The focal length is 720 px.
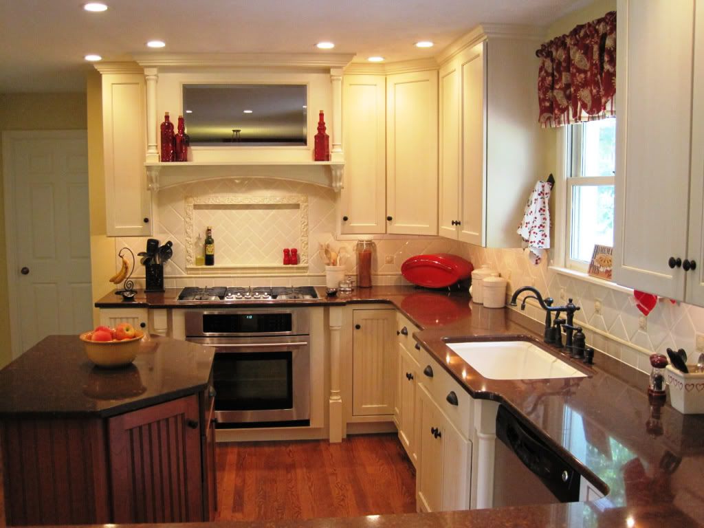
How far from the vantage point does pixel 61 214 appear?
590cm

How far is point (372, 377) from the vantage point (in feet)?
15.1

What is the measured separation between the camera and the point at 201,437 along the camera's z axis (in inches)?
109

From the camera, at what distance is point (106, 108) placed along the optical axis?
15.0ft

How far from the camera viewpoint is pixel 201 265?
4941mm

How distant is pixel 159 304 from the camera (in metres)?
4.36

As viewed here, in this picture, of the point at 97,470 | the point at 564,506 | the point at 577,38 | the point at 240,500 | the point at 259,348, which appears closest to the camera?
the point at 564,506

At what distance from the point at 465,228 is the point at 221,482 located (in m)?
1.95

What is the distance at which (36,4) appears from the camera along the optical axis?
318cm

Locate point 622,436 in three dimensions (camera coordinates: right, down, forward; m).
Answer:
(0.76, 0.49, 2.03)

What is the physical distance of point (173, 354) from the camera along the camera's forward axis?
3105 mm

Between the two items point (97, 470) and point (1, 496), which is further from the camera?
point (1, 496)

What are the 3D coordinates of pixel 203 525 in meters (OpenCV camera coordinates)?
(-0.32, 0.57, 1.57)

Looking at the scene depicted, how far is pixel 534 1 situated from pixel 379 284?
92.7 inches

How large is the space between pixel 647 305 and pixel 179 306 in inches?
107

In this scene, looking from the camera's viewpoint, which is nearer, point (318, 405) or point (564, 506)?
point (564, 506)

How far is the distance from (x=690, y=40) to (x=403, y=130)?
2.77 meters

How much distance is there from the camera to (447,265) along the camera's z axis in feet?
15.3

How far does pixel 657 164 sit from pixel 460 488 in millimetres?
1370

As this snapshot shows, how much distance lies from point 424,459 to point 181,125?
252cm

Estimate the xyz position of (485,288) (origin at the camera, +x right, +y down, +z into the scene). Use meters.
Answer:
(0.76, 0.14, 4.13)

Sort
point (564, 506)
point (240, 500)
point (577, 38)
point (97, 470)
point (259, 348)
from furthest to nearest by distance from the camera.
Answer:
point (259, 348)
point (240, 500)
point (577, 38)
point (97, 470)
point (564, 506)

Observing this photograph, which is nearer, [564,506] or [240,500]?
[564,506]
